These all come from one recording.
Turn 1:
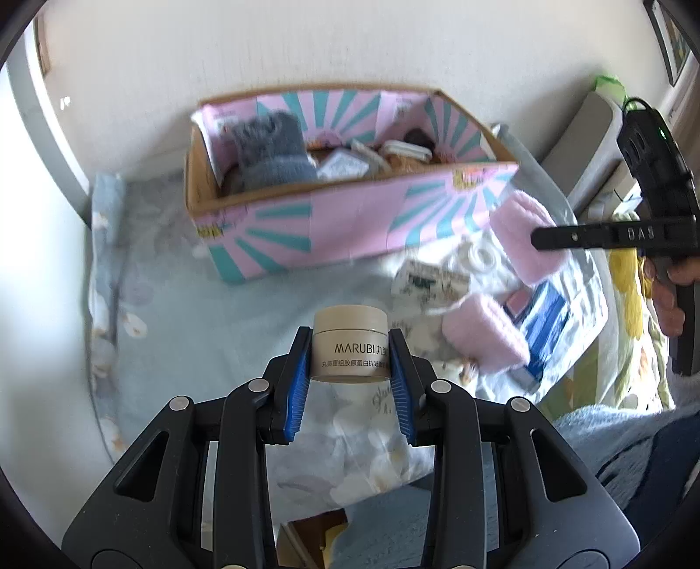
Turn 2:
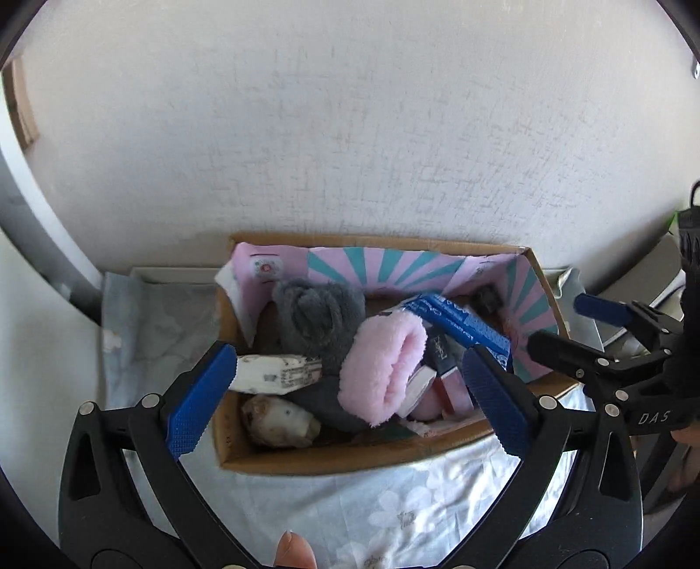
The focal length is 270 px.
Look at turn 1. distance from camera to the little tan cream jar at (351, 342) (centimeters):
10.4
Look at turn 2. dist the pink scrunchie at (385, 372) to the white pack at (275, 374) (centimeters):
7.1
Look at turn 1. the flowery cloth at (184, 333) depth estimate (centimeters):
21.9
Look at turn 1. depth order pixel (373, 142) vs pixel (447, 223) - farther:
pixel (373, 142)
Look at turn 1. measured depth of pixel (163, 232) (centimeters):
25.8
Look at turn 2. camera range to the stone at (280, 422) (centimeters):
17.2
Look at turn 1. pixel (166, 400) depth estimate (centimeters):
18.6
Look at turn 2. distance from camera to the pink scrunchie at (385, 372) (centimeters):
16.5
